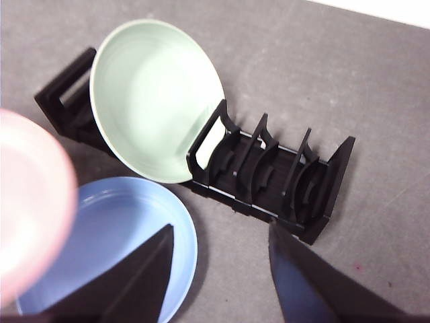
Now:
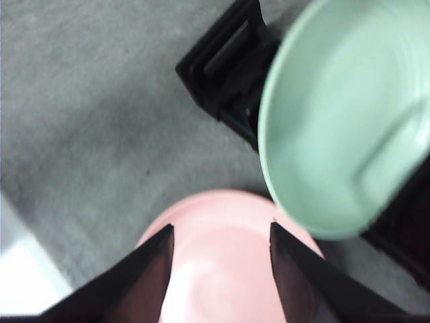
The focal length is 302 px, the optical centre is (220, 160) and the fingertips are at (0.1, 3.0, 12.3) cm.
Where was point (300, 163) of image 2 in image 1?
[133, 136]
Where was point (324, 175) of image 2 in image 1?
[153, 144]
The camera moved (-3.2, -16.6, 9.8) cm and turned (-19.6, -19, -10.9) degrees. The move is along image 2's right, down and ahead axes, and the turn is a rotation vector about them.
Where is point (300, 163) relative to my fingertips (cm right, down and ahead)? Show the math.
In image 1: (133, 136)
Lens distortion: small
Corrected for the turn = (133, 136) rotated by (19.6, 19, 10.9) degrees = (249, 20)
Disparity in y = 20 - 163 = -143 px
Pixels from centre = 20 - 160 = -140 px
Depth = (focal length · move down - pixels from centre · move ahead) / disparity = (302 · (-16.6) - (-140) · 9.8) / (-143) = (-5013.2 - (-1372)) / (-143) = -3641.2 / (-143) = 25.5 cm
Right of the camera = (x - centre x) · depth / focal length = (300 - 220) · 25.5 / 302 = 6.8 cm
Down from the camera = (y - centre y) · depth / focal length = (163 - 160) · 25.5 / 302 = 0.3 cm
Offset = (right, down, depth) - fingertips = (6.8, 0.3, 25.5) - (0.1, 3.0, 12.3) = (6.7, -2.7, 13.2) cm
Would the fingertips close on that exact spot? no
